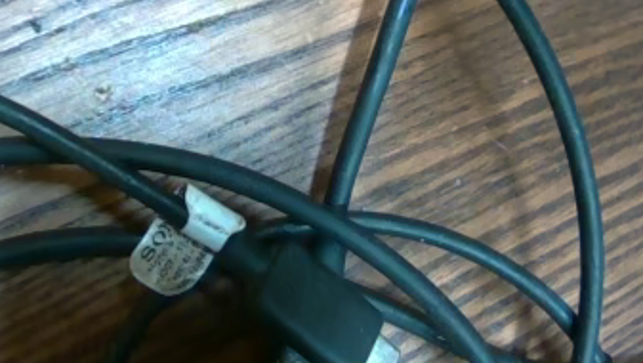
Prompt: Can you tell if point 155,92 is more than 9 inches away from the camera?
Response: no

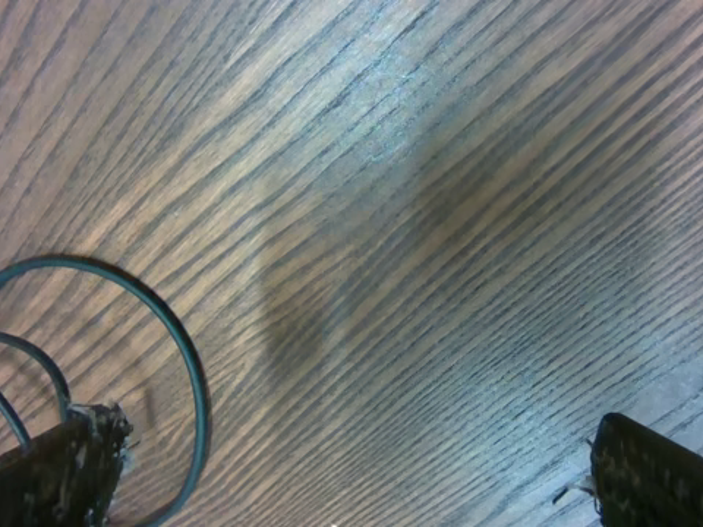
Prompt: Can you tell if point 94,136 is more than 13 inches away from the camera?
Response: no

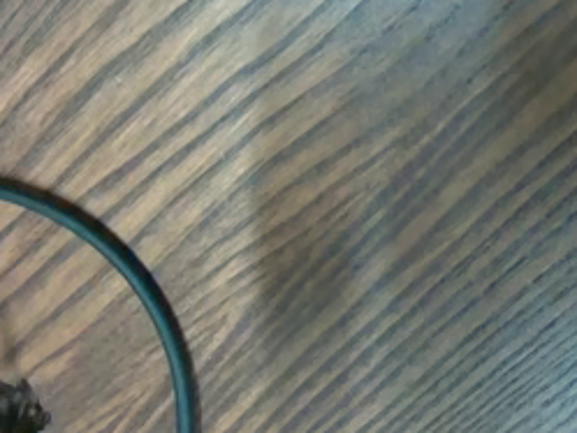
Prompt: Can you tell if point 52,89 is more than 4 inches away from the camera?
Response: yes

